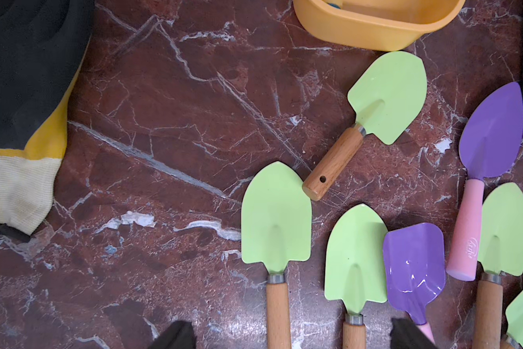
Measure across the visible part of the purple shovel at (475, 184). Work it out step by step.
Real span ≈ 21.1 cm
Endpoints: (446, 270), (511, 82)
Span in the image = √((511 − 446)² + (270 − 82)²) = 199 px
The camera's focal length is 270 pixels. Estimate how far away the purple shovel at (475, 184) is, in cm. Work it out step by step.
Distance from the camera = focal length × real span ÷ span in the image = 270 × 21.1 ÷ 199 = 28.6 cm
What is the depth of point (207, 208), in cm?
26.9
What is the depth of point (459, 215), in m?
0.288
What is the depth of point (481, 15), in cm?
31.4
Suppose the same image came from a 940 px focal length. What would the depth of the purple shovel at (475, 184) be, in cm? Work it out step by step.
Distance from the camera = focal length × real span ÷ span in the image = 940 × 21.1 ÷ 199 = 99.7 cm
